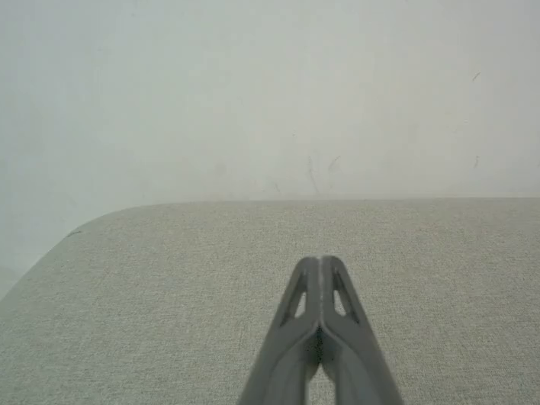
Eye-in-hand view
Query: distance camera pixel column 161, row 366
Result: The camera depth at pixel column 161, row 366 is 24.9 cm.
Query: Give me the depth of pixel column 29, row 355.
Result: The distance between the lens and pixel column 29, row 355 is 28.3 cm.
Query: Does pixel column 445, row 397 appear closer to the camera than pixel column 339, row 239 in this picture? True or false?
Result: true
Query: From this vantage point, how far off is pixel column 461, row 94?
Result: In camera coordinates, pixel column 461, row 94 has a depth of 51.1 cm.
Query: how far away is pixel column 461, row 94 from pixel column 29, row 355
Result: The distance of pixel column 29, row 355 from pixel column 461, row 94 is about 56.5 cm.
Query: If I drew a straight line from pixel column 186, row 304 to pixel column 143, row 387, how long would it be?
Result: Measured point to point, pixel column 186, row 304 and pixel column 143, row 387 are 7.1 cm apart.
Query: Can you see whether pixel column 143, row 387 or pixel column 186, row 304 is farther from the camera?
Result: Checking pixel column 143, row 387 against pixel column 186, row 304, the farther from the camera turns out to be pixel column 186, row 304.
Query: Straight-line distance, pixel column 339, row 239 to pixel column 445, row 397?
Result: Pixel column 339, row 239 and pixel column 445, row 397 are 18.0 cm apart.
